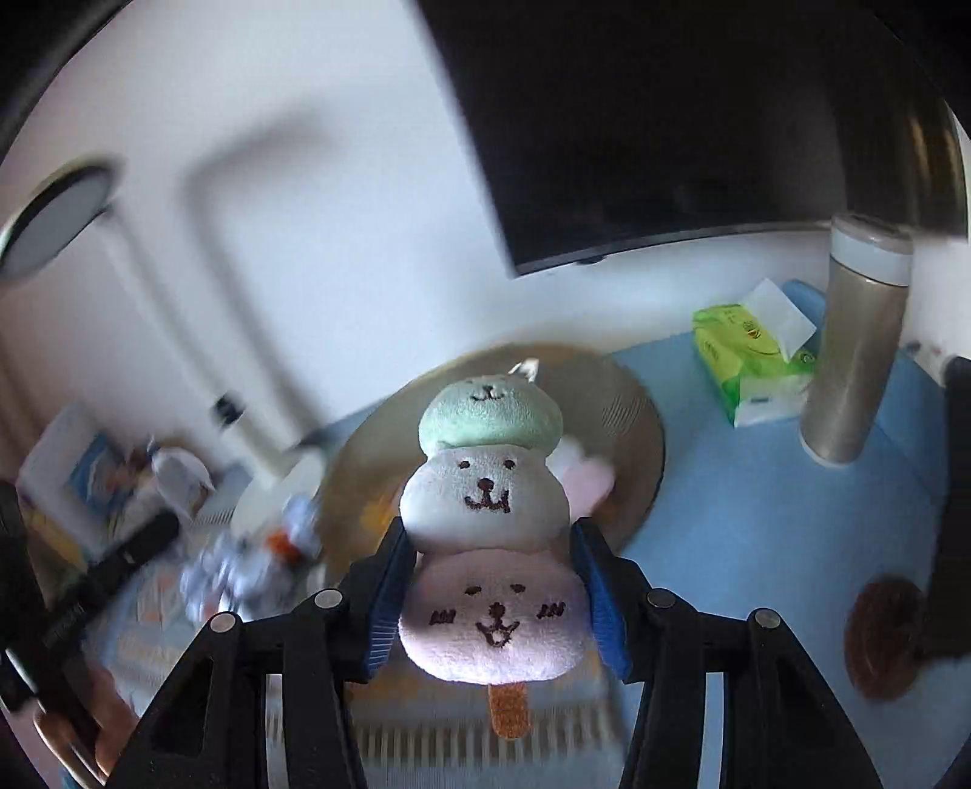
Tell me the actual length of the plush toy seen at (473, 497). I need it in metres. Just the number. 0.049
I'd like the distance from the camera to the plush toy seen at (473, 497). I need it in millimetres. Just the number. 102
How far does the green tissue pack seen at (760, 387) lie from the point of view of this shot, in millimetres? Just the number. 260
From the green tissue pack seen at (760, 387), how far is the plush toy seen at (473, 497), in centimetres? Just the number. 29.1
